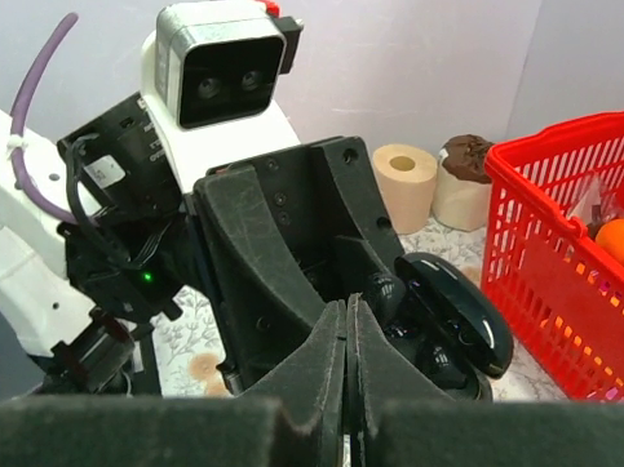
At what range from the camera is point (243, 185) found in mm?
190

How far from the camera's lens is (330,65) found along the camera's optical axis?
78.5 centimetres

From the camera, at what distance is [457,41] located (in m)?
0.831

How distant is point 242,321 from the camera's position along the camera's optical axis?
197mm

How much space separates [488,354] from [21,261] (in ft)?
1.442

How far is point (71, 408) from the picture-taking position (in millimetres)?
35

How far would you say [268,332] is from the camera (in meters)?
0.202

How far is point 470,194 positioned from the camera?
775 mm

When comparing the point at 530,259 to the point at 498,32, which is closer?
the point at 530,259

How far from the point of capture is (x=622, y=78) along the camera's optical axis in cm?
73.2

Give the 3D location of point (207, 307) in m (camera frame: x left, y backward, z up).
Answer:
(0.145, -0.718, -0.104)

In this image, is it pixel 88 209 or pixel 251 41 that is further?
pixel 88 209

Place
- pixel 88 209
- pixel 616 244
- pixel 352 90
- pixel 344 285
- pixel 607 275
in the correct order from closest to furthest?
pixel 344 285 → pixel 88 209 → pixel 607 275 → pixel 616 244 → pixel 352 90

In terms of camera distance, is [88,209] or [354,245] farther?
[88,209]

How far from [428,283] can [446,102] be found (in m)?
0.802

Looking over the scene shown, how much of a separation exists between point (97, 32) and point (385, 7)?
15.65 inches

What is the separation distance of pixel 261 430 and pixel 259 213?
157mm

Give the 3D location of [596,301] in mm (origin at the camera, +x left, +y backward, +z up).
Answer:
(-288, -489, -69)

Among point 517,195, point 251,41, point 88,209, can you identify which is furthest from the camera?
point 517,195

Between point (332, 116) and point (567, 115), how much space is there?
0.407 metres

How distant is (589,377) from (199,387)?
0.458 m

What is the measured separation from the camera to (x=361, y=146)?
21.8 cm

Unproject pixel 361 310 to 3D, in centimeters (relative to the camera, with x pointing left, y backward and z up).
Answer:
(-1.3, -13.0, -2.0)
